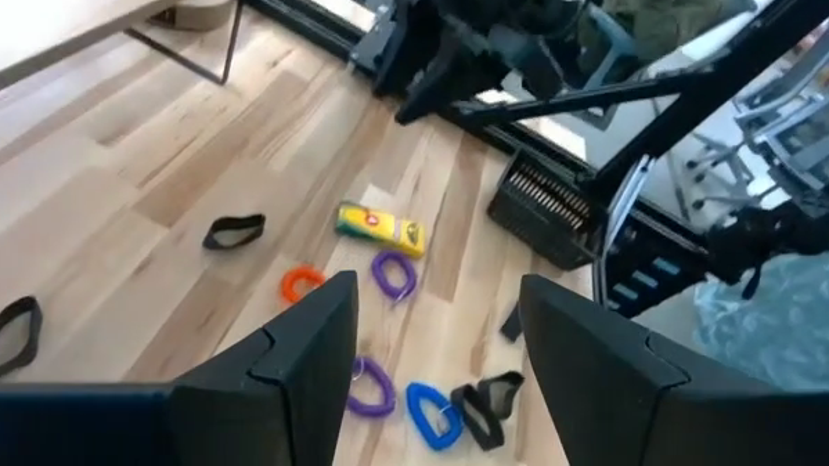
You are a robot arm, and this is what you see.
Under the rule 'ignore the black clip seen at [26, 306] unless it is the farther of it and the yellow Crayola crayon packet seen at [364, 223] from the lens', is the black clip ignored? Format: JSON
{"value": "yes"}

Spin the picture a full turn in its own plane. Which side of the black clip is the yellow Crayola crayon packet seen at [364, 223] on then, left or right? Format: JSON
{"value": "right"}

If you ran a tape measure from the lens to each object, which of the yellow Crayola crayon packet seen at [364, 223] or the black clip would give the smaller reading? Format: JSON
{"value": "the black clip"}

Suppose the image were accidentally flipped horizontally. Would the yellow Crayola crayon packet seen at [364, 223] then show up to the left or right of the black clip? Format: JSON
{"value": "left"}

